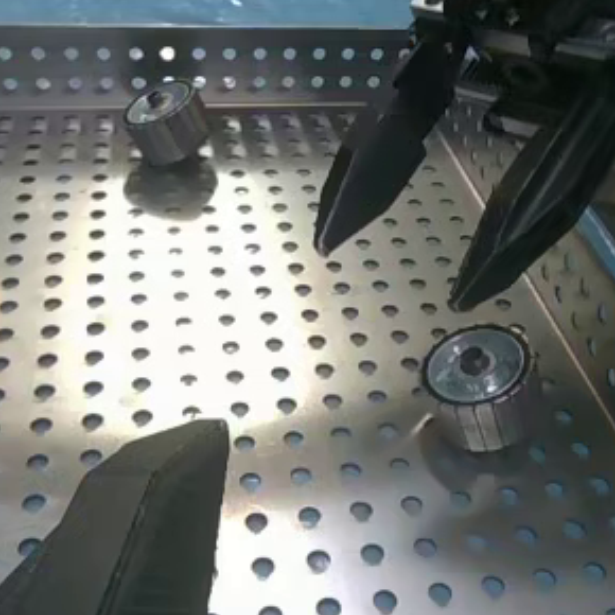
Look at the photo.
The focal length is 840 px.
Q: Would a ruler show the shiny silver roller at pixel <168, 115> as wider than 0.01 metres?
A: yep
